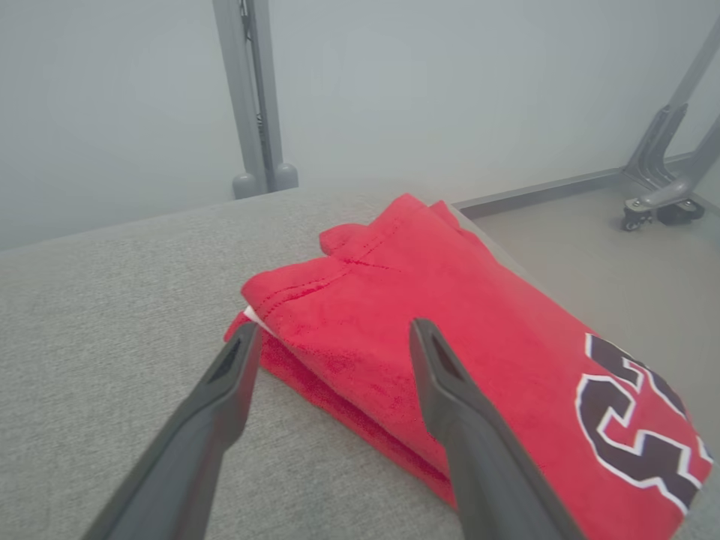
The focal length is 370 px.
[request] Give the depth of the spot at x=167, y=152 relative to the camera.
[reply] 20.1 in
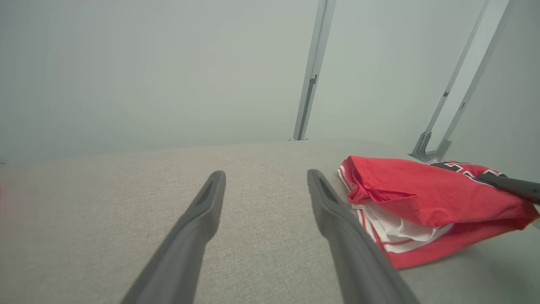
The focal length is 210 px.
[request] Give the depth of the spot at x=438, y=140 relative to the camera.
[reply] 46.6 in
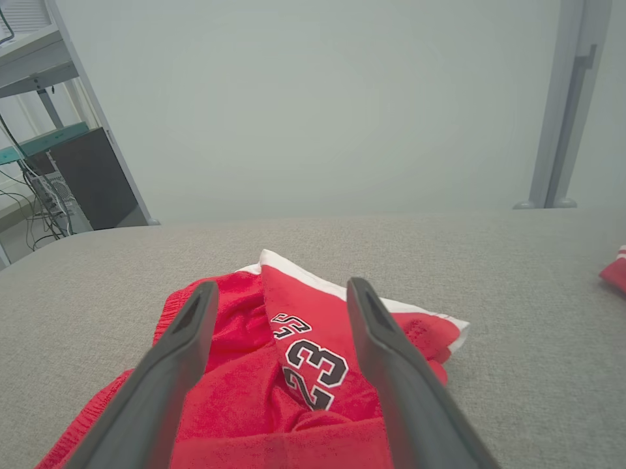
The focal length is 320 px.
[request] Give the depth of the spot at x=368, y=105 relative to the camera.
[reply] 25.1 in
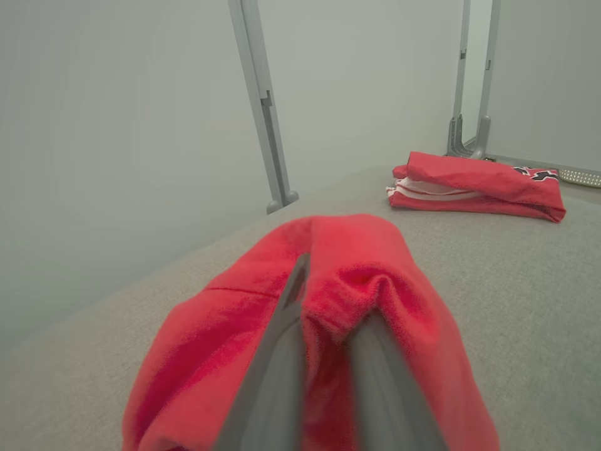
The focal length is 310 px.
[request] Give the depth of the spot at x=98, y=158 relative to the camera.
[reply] 21.9 in
